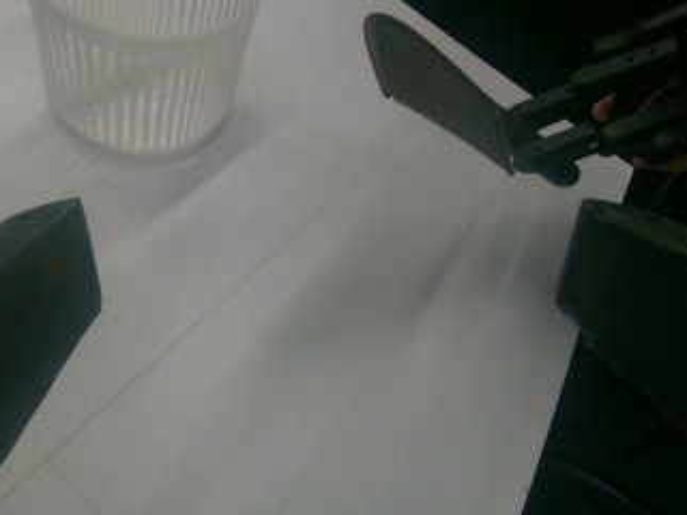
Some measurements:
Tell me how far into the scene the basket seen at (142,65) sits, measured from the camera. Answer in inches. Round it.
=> 9 inches
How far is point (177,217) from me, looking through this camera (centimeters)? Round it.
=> 27 centimeters
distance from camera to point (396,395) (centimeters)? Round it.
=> 27 centimeters
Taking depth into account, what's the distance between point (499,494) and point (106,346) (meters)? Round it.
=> 0.22 meters
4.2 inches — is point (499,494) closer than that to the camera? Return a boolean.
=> false
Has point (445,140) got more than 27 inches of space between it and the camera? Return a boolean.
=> false
